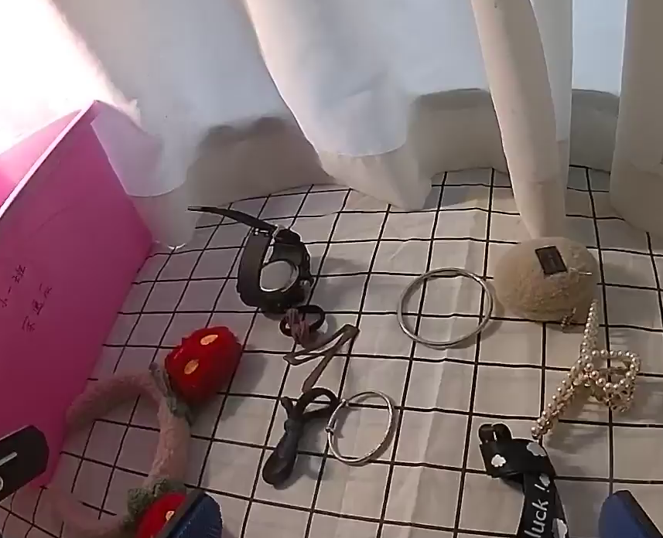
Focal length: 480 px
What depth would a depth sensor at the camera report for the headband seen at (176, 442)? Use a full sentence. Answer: The camera sees the headband seen at (176, 442) at a depth of 315 mm.
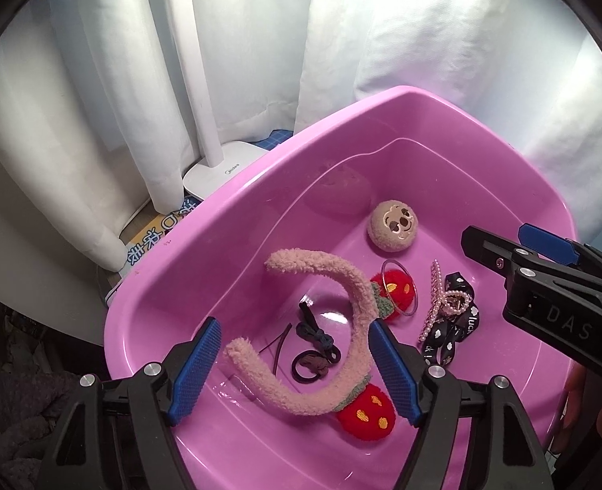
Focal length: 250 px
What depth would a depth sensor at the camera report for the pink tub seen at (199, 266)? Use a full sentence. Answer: The camera sees the pink tub seen at (199, 266) at a depth of 122 mm.
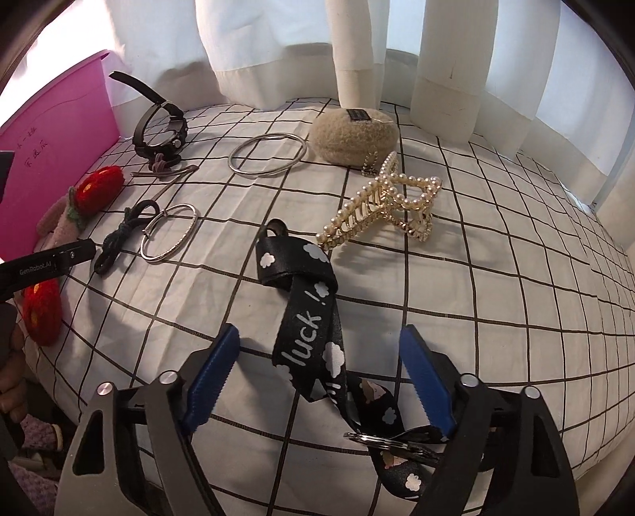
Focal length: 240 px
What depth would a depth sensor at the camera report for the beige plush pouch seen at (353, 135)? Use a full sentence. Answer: The camera sees the beige plush pouch seen at (353, 135) at a depth of 160 mm.
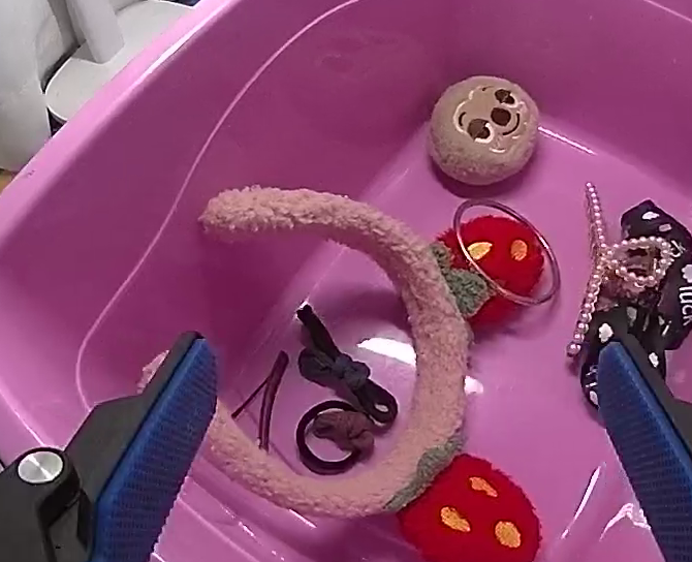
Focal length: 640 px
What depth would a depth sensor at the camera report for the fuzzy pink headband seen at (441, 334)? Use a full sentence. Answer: The camera sees the fuzzy pink headband seen at (441, 334) at a depth of 314 mm.
